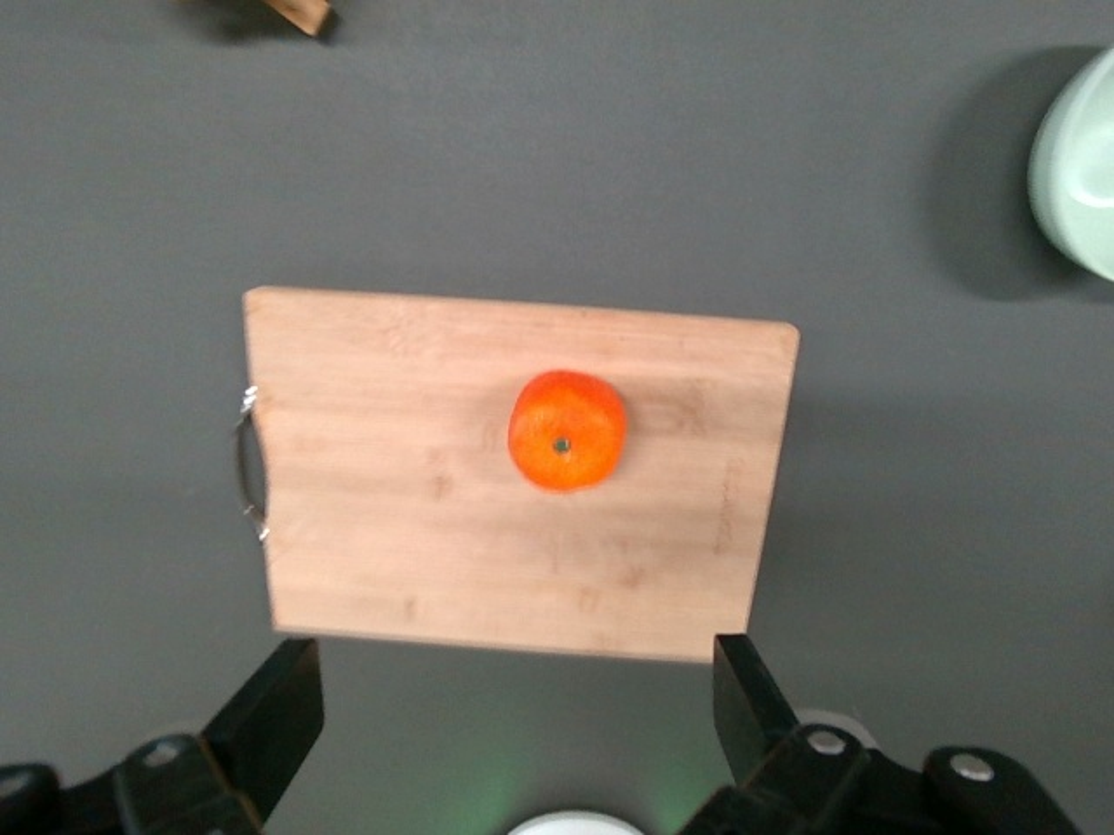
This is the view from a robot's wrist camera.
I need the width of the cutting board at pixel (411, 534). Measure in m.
Approximately 0.327 m.
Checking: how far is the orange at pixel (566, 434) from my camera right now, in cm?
Approximately 36.4 cm.
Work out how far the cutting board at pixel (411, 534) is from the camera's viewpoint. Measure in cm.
Approximately 44.9 cm.
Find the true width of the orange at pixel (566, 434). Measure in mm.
Approximately 64 mm.
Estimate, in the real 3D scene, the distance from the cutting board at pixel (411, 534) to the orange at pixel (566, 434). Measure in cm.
Approximately 14.9 cm.
